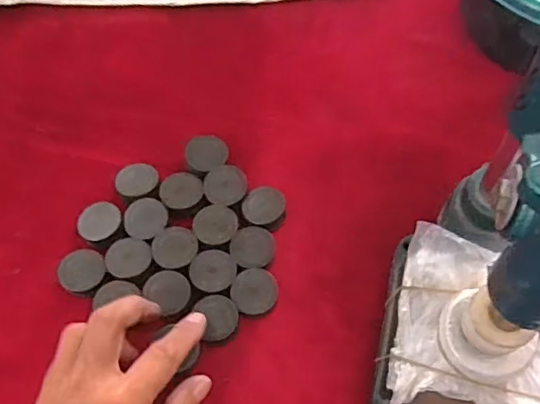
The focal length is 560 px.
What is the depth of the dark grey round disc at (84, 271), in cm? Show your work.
Endpoints: (56, 271), (106, 271)
True size: about 3.6 cm
Apparent size = 106 - 56 = 50 px
Depth = focal length * true size / apparent size = 560 * 3.6 / 50 = 40.3 cm
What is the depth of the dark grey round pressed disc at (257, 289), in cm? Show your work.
Endpoints: (254, 268), (254, 317)
True size: about 3.5 cm
Apparent size = 317 - 268 = 49 px
Depth = focal length * true size / apparent size = 560 * 3.5 / 49 = 40.0 cm
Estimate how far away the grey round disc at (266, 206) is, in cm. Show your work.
Endpoints: (240, 208), (286, 208)
True size: about 3.4 cm
Apparent size = 286 - 240 = 46 px
Depth = focal length * true size / apparent size = 560 * 3.4 / 46 = 41.4 cm
